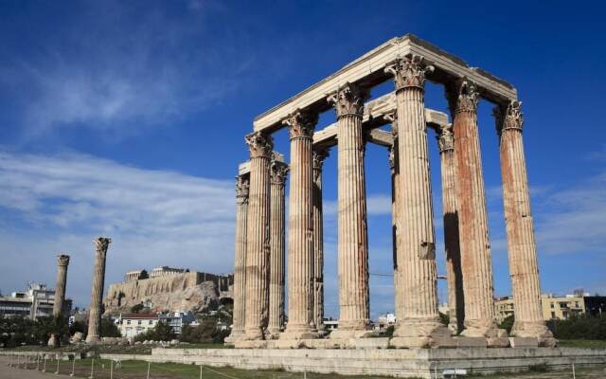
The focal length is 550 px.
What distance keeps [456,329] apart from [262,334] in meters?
11.6

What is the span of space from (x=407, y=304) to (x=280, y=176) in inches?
791

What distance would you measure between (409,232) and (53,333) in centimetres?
6771

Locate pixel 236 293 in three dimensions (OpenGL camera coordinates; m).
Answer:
(-4.95, -7.69, -40.56)

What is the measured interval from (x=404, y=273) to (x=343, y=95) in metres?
11.0

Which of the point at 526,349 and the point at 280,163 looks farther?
the point at 280,163

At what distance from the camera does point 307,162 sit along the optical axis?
33.1 meters

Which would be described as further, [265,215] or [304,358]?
[265,215]

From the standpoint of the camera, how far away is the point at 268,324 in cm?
3606

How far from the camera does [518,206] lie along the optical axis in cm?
3000

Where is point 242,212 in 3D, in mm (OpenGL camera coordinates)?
(-4887, -1886, -44469)

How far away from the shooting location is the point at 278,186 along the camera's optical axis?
41156mm

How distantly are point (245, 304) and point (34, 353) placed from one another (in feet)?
103

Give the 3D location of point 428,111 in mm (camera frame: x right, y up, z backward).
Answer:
(8119, 5055, -35406)

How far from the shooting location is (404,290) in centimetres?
2367

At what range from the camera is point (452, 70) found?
93.5ft

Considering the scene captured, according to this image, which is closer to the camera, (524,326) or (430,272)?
(430,272)

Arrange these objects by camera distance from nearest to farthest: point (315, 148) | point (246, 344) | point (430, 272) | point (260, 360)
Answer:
point (430, 272), point (260, 360), point (246, 344), point (315, 148)

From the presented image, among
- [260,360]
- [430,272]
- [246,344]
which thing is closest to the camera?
[430,272]

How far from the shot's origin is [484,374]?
20.6 meters

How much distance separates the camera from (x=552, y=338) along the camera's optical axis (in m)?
27.2

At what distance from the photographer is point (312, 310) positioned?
31.2m

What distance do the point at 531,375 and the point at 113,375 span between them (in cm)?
1838
